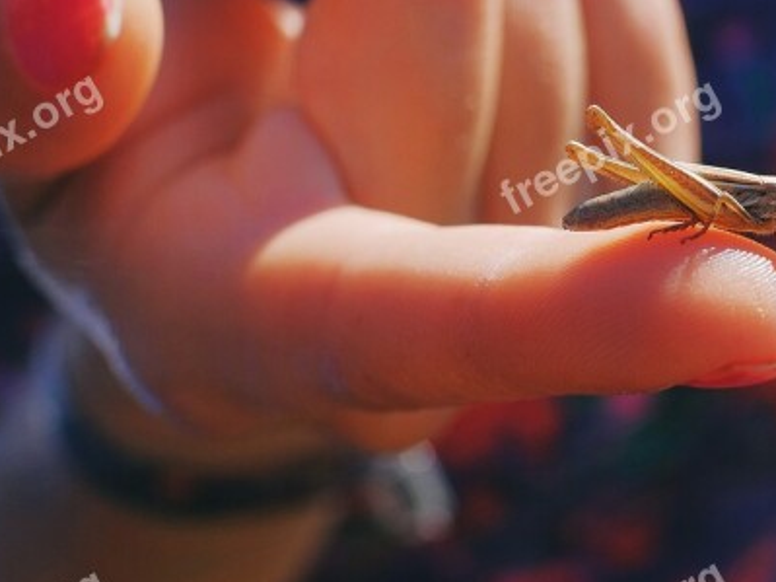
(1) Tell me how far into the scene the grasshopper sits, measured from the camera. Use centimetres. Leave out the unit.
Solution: 24.0
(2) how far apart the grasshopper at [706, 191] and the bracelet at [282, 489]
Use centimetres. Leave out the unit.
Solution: 6.9
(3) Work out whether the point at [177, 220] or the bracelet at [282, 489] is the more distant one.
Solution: bracelet at [282, 489]
